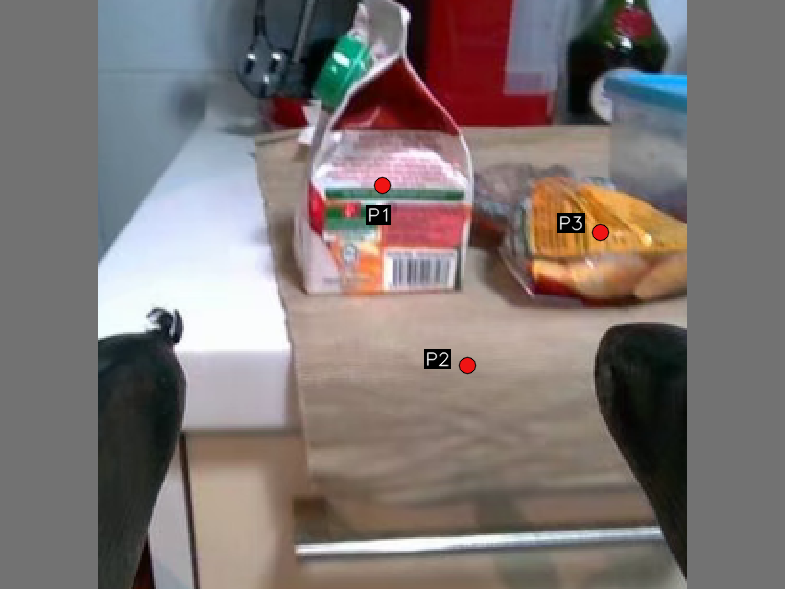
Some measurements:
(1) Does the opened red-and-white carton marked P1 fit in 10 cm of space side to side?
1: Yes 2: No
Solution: 1: Yes
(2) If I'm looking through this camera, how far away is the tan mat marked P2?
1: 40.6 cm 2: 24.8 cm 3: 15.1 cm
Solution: 2: 24.8 cm
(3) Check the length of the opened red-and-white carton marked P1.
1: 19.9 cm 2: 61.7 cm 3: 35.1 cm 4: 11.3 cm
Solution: 4: 11.3 cm
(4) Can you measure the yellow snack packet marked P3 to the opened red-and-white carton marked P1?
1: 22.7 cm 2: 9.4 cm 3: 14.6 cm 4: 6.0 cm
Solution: 2: 9.4 cm
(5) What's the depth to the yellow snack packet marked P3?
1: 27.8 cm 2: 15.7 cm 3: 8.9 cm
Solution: 1: 27.8 cm
